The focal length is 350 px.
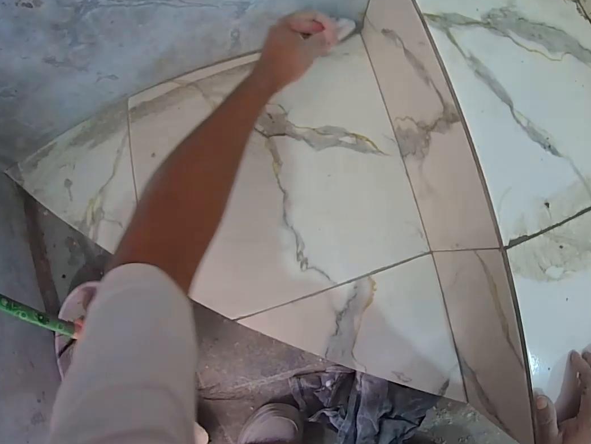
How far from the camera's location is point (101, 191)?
49.4cm

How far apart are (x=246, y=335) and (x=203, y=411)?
0.184 m

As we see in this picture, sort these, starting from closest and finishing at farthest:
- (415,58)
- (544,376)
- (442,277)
(544,376) → (415,58) → (442,277)

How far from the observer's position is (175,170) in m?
0.301

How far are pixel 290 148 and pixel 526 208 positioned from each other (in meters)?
0.322

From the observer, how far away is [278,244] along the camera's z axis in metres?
0.475

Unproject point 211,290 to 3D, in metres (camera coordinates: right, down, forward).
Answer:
(-0.119, 0.092, 0.468)

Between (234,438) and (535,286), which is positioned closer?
(535,286)

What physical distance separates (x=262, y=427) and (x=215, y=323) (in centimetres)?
20.0

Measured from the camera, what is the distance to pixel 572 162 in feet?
0.944

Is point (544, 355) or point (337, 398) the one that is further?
point (337, 398)

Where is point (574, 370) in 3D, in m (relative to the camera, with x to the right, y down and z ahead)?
(0.287, 0.162, 0.255)

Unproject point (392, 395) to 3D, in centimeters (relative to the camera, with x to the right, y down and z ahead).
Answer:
(15.8, 30.5, 53.8)

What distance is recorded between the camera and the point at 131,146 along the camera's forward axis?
49.5cm

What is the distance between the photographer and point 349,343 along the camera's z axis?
46.1 cm

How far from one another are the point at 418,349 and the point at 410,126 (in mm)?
316

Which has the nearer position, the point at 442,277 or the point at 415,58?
the point at 415,58

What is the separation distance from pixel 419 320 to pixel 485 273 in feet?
0.554

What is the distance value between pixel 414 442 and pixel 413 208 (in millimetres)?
452

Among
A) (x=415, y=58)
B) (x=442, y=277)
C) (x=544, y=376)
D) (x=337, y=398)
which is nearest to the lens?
(x=544, y=376)

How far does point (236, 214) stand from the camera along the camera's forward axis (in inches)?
18.81

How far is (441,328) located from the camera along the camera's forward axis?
1.515ft

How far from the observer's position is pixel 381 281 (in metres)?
0.468
